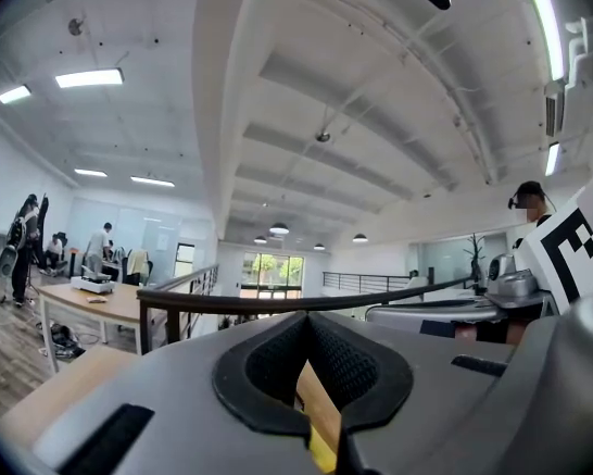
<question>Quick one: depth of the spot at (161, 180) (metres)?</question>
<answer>3.28 m</answer>
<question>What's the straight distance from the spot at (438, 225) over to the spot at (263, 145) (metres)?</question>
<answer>5.55 m</answer>
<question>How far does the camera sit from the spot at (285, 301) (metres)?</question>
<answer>0.82 m</answer>
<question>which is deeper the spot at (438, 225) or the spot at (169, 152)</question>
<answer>The spot at (438, 225)</answer>
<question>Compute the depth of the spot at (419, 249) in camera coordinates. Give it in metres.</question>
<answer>5.38 m</answer>
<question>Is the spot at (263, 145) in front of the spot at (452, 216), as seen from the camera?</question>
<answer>Yes</answer>
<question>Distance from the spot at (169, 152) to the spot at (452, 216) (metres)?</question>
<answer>8.20 m</answer>
